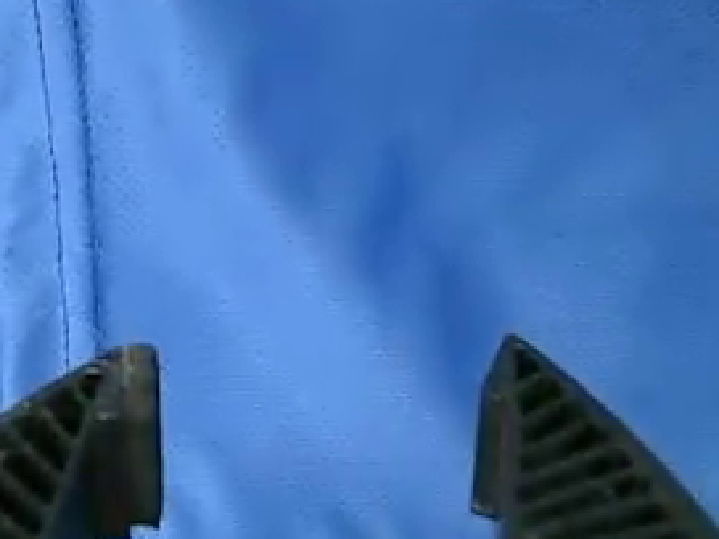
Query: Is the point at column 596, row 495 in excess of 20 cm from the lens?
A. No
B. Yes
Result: A
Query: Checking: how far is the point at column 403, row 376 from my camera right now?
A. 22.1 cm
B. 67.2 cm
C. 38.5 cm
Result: A
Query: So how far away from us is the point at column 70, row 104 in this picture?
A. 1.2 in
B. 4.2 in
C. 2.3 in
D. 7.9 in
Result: D
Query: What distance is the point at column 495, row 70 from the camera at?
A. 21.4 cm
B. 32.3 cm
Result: A
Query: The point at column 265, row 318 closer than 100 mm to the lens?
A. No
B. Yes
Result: A
